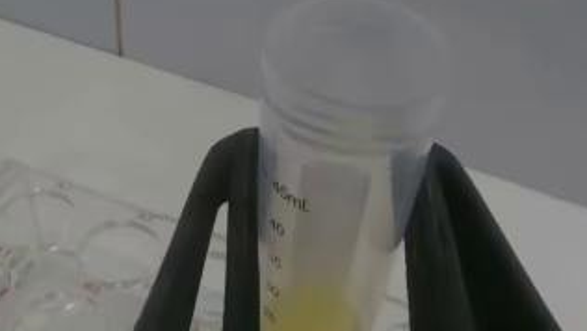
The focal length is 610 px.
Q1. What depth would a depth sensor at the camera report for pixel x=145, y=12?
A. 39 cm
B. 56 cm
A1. A

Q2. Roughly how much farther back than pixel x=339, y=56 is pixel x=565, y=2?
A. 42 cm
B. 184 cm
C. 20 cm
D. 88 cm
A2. C

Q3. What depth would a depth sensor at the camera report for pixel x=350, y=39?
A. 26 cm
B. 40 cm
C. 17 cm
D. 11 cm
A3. D

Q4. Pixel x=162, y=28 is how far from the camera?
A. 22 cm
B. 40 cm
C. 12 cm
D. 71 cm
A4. B

